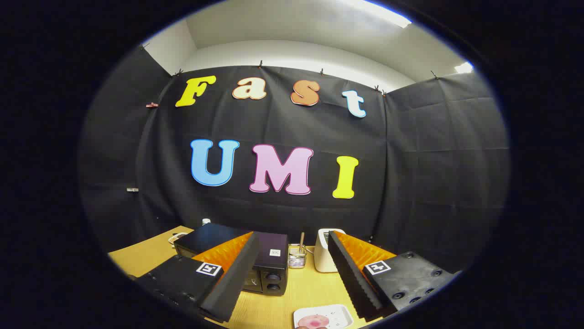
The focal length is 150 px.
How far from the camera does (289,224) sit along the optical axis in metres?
0.843

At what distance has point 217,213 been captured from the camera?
2.557 feet

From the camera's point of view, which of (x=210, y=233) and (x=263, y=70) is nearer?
(x=210, y=233)

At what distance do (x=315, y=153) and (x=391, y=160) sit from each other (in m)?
0.592

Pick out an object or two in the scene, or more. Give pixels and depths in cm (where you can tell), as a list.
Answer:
- small wire holder (297, 256)
- wooden table (141, 256)
- white plate (337, 315)
- black toaster oven (269, 256): 32.2 cm
- white pop-up toaster (325, 253): 44.7 cm

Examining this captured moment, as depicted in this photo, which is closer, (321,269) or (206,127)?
(321,269)

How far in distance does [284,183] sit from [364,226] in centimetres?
68.1

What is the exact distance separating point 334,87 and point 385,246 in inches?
56.06

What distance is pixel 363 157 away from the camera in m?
0.944

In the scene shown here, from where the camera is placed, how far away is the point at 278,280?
0.842 ft

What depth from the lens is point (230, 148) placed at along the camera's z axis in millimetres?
808

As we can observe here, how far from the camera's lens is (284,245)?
15.73 inches

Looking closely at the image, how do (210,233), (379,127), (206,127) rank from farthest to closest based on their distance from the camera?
(379,127)
(206,127)
(210,233)

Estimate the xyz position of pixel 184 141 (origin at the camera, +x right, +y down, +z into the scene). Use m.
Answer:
(-0.722, -0.216, 0.754)

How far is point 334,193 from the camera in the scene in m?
0.898

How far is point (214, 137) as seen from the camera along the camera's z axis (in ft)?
2.603

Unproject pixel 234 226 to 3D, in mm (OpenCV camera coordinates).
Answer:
(-370, 390, 791)

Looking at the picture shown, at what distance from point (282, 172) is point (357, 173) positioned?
0.486 meters
